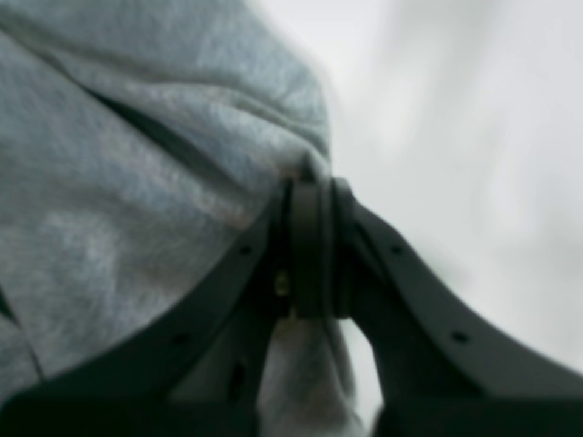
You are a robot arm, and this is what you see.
depth of the spot at pixel x=52, y=191

12.2 cm

Compute the norm of the vector from the spot at pixel x=444, y=102 to the spot at pixel x=77, y=47.

14.0 cm

I'd like to know the distance between the spot at pixel x=430, y=161 and the spot at pixel x=52, y=191.

14.2 cm

Is the camera more than 5.2 cm away from the spot at pixel x=77, y=47?

yes

I'd like the distance from the camera to the spot at pixel x=379, y=131.

13.9 cm

I want to know how far the spot at pixel x=428, y=133 is from the camera.

13.7 cm

distance from camera to the spot at pixel x=444, y=102?

13.6 cm

Guess how far the spot at pixel x=430, y=161 is from the lens.

13.6 cm

